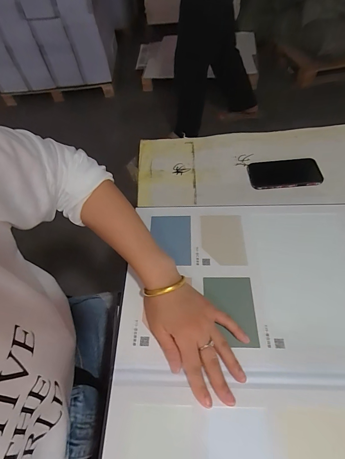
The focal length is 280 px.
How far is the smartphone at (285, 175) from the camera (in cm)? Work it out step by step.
Edge pixels: (248, 177), (320, 171)
Real size across the view ~ 15.9 cm
Size in pixels = sqrt((320 - 248)**2 + (177 - 171)**2) = 72 px
Distance = focal length * real size / size in pixels = 280 * 15.9 / 72 = 61.8 cm
